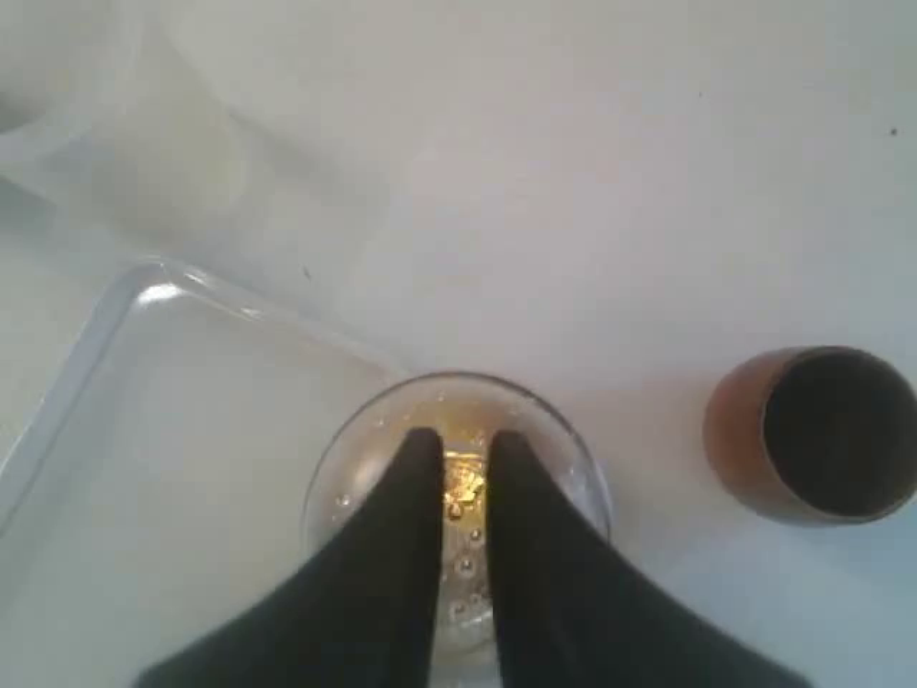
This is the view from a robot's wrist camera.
I'm aiming for the brown wooden cup: left or right from here?
A. right
B. left

A

Would moving the gripper 0.1 metres in its pointing direction leave it still before the brown wooden cup?
A. No
B. Yes

B

